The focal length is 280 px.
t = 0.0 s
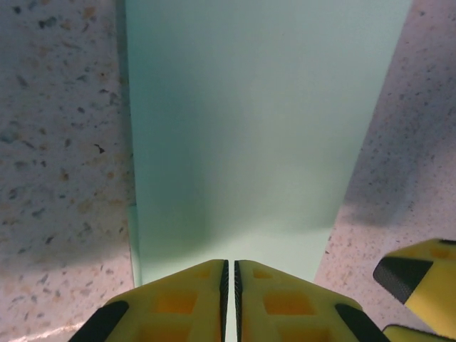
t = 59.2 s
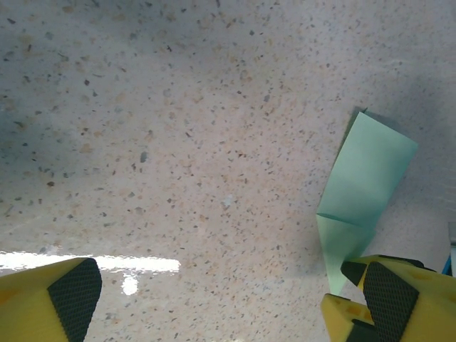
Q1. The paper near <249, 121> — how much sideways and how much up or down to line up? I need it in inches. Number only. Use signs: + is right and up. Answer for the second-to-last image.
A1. (+0.2, +1.6)

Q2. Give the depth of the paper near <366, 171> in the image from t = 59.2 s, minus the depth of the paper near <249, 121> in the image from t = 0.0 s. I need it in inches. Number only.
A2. 6.8

